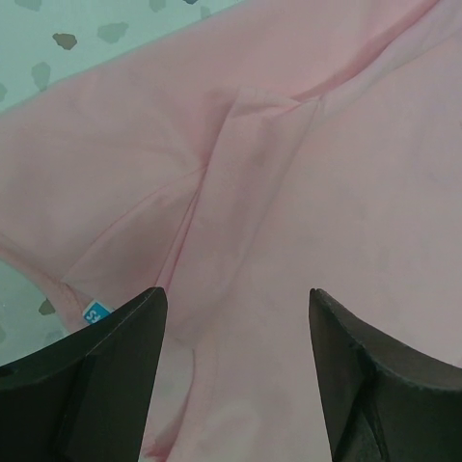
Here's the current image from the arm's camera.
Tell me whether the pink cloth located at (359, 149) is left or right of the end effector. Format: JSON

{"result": "right"}

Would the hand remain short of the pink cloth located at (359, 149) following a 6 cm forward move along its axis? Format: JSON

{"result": true}

